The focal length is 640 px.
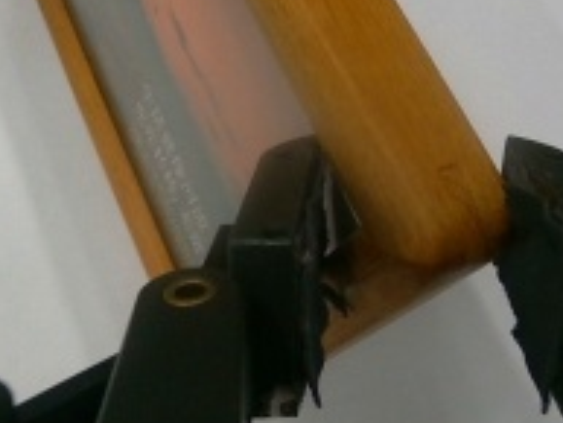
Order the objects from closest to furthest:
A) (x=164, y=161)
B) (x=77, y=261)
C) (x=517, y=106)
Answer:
(x=164, y=161) < (x=77, y=261) < (x=517, y=106)

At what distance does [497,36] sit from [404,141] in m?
0.195

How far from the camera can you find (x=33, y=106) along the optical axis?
0.213 m

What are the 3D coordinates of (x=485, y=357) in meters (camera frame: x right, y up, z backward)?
(0.068, -0.048, -0.208)

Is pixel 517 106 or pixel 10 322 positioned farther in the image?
pixel 517 106

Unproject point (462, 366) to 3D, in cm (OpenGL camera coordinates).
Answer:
(5.9, -5.0, -20.5)

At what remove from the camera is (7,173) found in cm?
20.5

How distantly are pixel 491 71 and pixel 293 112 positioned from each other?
17.6 centimetres

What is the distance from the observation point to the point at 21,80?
21.6 cm

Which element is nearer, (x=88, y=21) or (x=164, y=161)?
(x=164, y=161)

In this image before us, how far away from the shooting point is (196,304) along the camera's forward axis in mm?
71

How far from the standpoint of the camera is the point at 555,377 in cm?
7.8

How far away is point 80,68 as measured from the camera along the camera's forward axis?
21.1cm

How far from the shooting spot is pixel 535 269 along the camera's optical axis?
3.23 inches

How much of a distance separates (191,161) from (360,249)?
8.1cm

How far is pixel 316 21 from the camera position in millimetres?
91

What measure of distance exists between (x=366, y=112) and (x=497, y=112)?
0.566 feet

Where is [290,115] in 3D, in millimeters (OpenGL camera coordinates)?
(2, 16, -102)

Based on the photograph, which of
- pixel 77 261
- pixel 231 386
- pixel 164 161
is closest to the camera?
pixel 231 386

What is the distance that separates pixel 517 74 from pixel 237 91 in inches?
6.75

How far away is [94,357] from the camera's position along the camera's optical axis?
0.190 metres

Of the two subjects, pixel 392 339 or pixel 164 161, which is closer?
pixel 164 161

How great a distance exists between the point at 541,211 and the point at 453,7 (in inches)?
7.97
